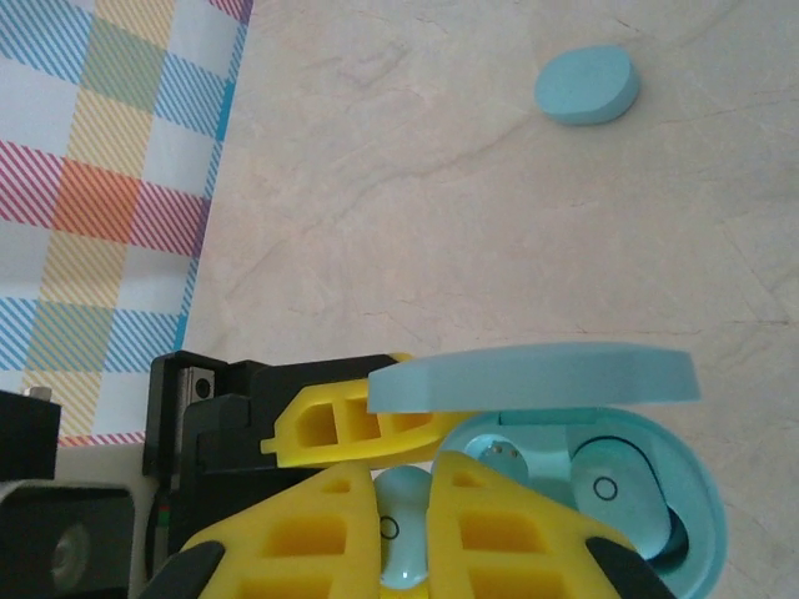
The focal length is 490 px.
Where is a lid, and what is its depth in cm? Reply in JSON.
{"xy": [551, 374], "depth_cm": 7.0}
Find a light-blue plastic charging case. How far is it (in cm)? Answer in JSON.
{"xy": [547, 437], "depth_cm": 10.1}
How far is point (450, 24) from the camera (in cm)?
40.3
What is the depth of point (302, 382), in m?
0.125
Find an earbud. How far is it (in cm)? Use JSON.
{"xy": [614, 483], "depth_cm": 8.7}
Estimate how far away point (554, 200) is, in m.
0.319
